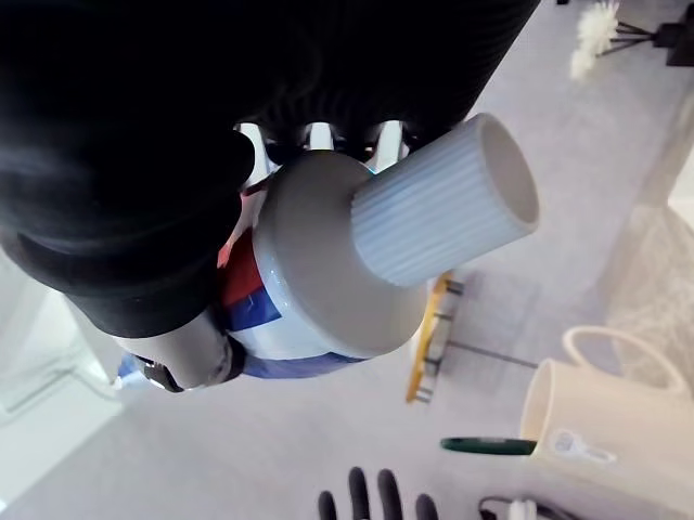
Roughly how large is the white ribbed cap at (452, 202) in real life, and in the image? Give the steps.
Real size ≈ 4.6 cm
Edges: (361, 255), (525, 161)
Size in pixels = √((525 - 361)² + (255 - 161)²) = 189 px
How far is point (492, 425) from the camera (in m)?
0.758
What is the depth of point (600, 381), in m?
0.247
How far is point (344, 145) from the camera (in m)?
0.102
